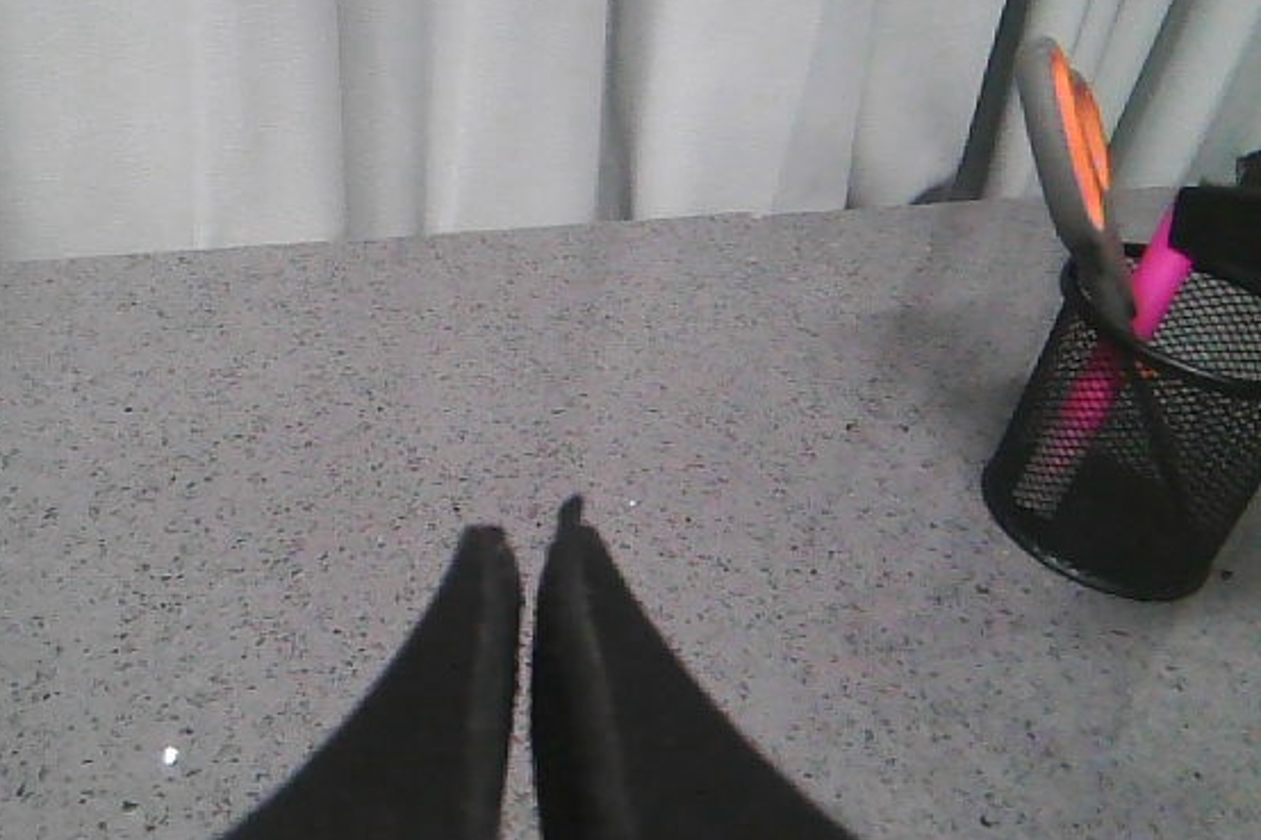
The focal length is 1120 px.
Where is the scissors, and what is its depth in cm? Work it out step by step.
Location: (1061, 110)
Edges: (1042, 37), (1114, 324)
Span in pixels = sqrt((1114 - 1042)^2 + (324 - 37)^2) = 296 px
True span ≈ 9.7 cm
Distance from the camera = focal length * true span / span in pixels = 1120 * 9.7 / 296 = 36.7 cm
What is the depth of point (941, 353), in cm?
51.6
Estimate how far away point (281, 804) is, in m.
0.066
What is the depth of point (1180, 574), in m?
0.383
